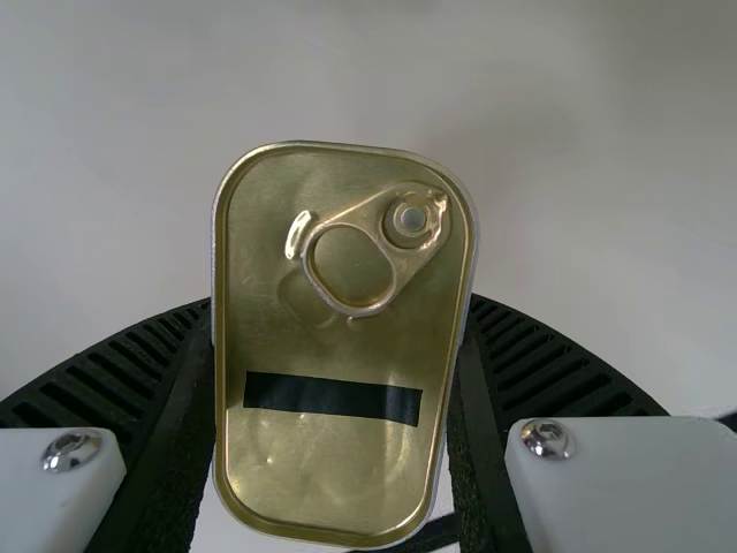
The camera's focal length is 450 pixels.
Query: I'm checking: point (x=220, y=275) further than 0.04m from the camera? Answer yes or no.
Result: Yes
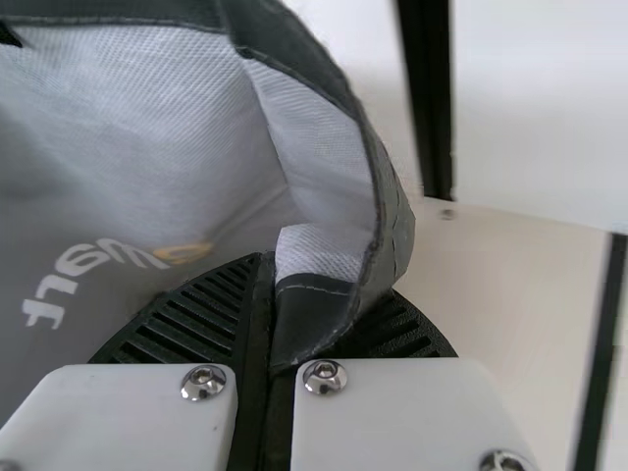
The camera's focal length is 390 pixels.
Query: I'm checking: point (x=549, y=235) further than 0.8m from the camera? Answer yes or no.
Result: No
